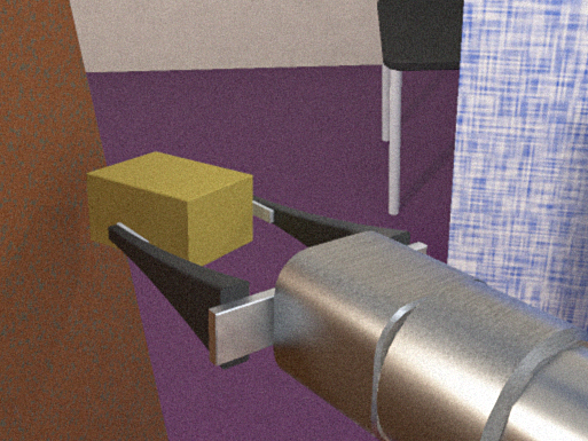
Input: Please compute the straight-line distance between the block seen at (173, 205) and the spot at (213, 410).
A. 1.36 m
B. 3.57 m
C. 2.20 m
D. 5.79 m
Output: A.
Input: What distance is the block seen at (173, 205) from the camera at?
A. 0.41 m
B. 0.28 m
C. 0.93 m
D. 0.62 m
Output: A.
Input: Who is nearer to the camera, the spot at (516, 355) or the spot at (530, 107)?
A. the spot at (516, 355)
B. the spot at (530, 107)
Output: A.
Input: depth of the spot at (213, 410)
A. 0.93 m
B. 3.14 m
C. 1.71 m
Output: C.
